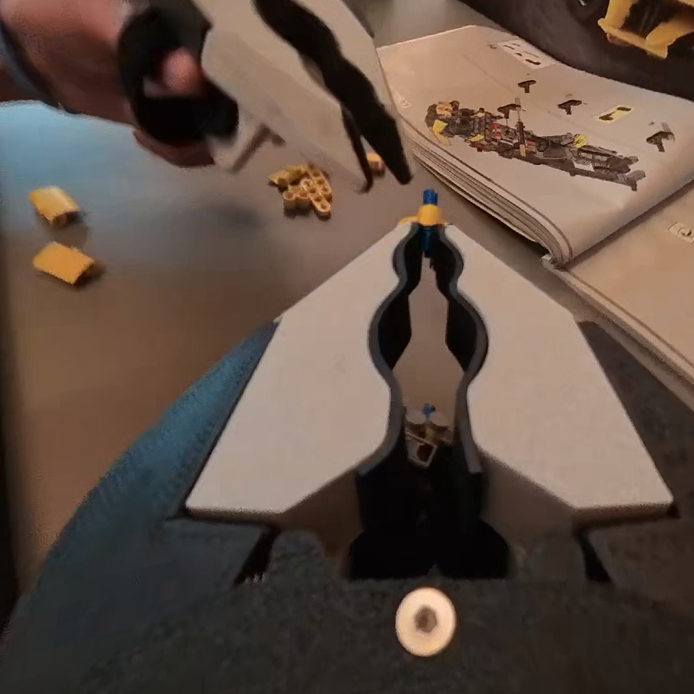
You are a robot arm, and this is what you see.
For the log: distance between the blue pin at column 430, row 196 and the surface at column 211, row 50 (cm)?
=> Roughly 8.2 cm.
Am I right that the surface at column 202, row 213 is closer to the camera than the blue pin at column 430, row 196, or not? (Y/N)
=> N.
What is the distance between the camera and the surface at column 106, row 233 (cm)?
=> Roughly 28.1 cm.
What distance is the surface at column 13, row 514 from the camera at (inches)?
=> Roughly 8.1 in.
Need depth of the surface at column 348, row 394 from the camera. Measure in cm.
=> Roughly 8.3 cm.
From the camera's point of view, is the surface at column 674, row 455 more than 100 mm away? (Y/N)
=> N.
